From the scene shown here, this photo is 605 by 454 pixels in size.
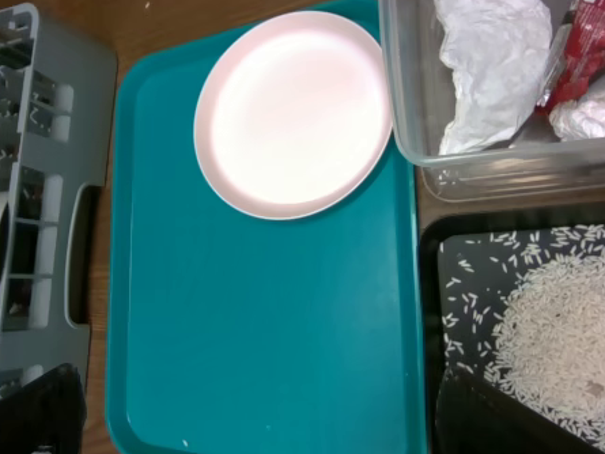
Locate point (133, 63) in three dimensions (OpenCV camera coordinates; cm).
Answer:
(-19.3, -18.7, 48.6)

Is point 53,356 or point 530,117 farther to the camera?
point 53,356

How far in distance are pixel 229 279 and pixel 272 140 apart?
13.4 centimetres

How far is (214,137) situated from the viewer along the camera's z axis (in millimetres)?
416

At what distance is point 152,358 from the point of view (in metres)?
0.424

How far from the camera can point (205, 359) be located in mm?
403

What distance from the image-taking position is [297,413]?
36.7 centimetres

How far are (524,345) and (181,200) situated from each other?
1.038ft

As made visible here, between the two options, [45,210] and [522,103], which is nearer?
[522,103]

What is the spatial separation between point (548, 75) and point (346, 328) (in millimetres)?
228

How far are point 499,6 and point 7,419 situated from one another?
0.366 meters

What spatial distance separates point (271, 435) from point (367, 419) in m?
0.086

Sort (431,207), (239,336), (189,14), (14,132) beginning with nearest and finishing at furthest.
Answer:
(431,207) < (239,336) < (189,14) < (14,132)

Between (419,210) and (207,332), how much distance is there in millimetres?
218

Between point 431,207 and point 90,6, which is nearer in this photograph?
point 431,207

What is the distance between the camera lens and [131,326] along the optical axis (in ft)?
1.434

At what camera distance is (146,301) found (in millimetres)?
435

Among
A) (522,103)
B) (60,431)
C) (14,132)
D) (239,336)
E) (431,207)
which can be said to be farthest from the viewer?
(14,132)

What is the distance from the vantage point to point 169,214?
438 mm

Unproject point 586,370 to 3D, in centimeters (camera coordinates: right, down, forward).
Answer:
(18.3, 9.3, 30.3)

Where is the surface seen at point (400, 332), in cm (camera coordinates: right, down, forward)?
(7.4, 8.1, 34.8)

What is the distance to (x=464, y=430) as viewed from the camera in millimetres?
85

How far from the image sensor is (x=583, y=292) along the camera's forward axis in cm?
31.0
